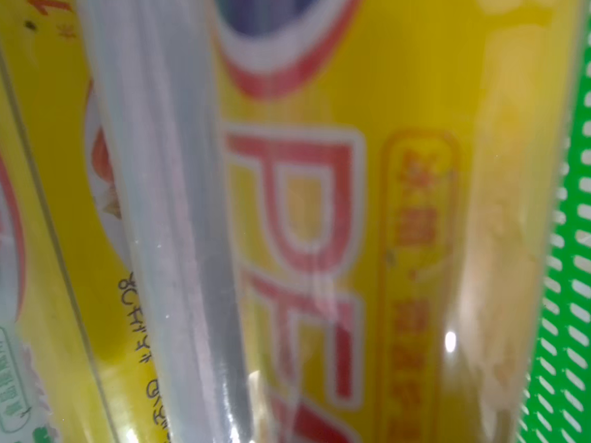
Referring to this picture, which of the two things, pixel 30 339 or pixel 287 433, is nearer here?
pixel 287 433

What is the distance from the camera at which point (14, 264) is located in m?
0.103

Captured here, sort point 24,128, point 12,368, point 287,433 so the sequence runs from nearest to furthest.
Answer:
1. point 287,433
2. point 24,128
3. point 12,368

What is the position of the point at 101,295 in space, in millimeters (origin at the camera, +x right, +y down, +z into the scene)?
(-48, 18, 104)

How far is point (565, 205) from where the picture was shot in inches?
3.56

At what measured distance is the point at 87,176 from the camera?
0.325 feet

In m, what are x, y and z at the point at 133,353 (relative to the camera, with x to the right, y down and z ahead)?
(-0.043, 0.035, 0.110)

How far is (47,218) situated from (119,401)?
0.164 feet

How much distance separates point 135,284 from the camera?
0.107 m

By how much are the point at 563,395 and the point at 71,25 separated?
171mm

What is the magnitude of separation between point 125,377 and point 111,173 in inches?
2.07

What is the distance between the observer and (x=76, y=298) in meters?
0.103

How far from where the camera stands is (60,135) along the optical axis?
96mm

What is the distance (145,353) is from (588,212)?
0.133 meters

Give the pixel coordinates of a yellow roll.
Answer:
[356,245]

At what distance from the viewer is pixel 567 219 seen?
90 millimetres

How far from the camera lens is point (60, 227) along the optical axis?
0.325ft

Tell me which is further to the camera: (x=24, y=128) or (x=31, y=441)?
(x=31, y=441)
